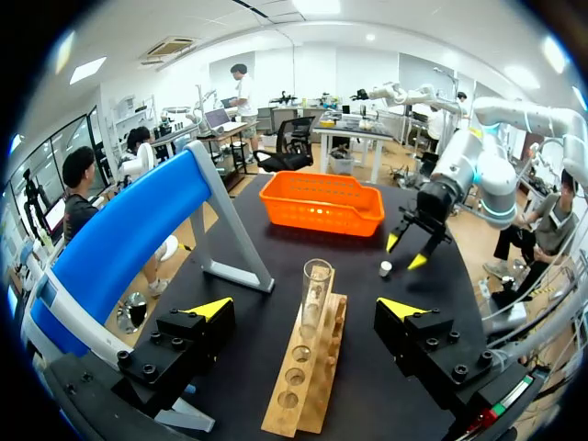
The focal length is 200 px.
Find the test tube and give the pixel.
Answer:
(316, 291)

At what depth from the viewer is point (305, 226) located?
48.4 centimetres

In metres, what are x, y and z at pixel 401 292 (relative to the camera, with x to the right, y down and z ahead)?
(0.197, 0.125, 0.340)

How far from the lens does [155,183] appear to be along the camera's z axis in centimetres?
15.3

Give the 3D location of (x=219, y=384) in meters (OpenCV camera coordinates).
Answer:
(-0.131, 0.241, 0.211)

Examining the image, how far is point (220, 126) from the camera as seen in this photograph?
1698 millimetres

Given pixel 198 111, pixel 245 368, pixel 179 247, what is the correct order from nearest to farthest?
pixel 245 368 → pixel 179 247 → pixel 198 111

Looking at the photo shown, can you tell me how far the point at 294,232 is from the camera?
480 mm

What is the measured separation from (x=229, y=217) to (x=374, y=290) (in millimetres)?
291

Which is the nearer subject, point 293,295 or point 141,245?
point 141,245

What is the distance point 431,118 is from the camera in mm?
2474

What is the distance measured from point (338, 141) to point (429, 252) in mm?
2967

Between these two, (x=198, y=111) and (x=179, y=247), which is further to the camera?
(x=198, y=111)

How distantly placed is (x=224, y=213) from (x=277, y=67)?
5.42 meters

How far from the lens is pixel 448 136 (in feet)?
5.30

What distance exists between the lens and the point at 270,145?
3539 mm

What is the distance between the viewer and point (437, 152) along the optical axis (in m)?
2.04

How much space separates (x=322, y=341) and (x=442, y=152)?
2.62m
